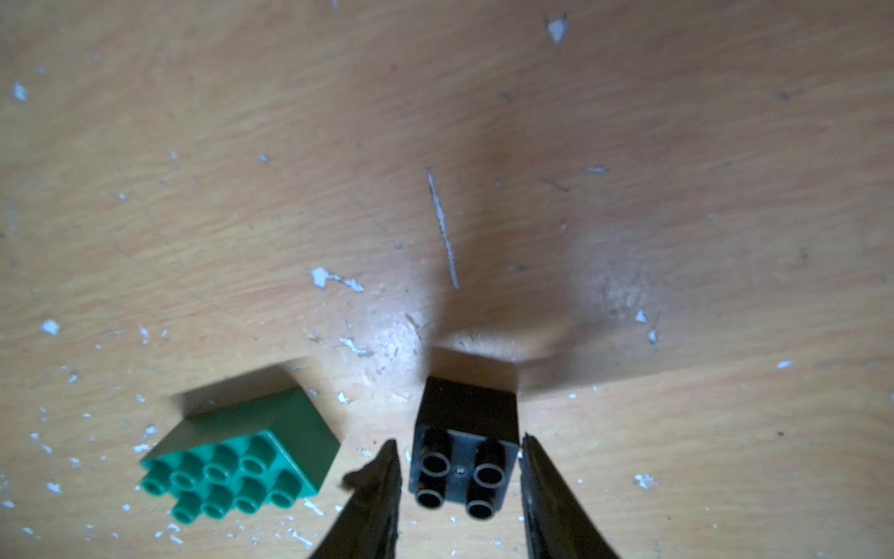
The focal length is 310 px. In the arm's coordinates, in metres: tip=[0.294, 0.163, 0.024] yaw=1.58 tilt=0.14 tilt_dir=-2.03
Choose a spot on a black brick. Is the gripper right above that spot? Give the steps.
Black brick: pixel (464, 436)
Going straight down, the gripper lands at: (454, 455)
Offset right in the image ≈ 0.003 m
Offset up in the image ≈ 0.010 m
Image right, in the arm's axes = (cos(yaw), sin(yaw)) = (cos(1.58), sin(1.58)) = (-0.009, 1.000)
Image up, in the arm's axes = (-sin(yaw), cos(yaw)) = (-1.000, -0.009)
Move = offset right × image right + offset up × image up = 0.003 × (-0.009, 1.000) + 0.010 × (-1.000, -0.009) = (-0.010, 0.003) m
Target = tip + move = (0.294, 0.163) + (-0.010, 0.003) = (0.284, 0.166) m
Length of the move = √((-0.010)² + 0.003²) = 0.010 m
Lined up (within 0.02 m)? 0.010 < 0.02, so yes
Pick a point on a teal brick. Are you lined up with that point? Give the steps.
Teal brick: pixel (252, 450)
Going straight down, the gripper lands at: (454, 455)
Offset right in the image ≈ -0.066 m
Offset up in the image ≈ -0.003 m
Image right, in the arm's axes = (cos(yaw), sin(yaw)) = (cos(1.58), sin(1.58)) = (-0.009, 1.000)
Image up, in the arm's axes = (-sin(yaw), cos(yaw)) = (-1.000, -0.009)
Move = offset right × image right + offset up × image up = -0.066 × (-0.009, 1.000) + (-0.003) × (-1.000, -0.009) = (0.004, -0.066) m
Target = tip + move = (0.294, 0.163) + (0.004, -0.066) = (0.298, 0.097) m
Length of the move = √(0.004² + (-0.066)²) = 0.066 m
Lined up (within 0.02 m)? 0.066 ≥ 0.02, so no
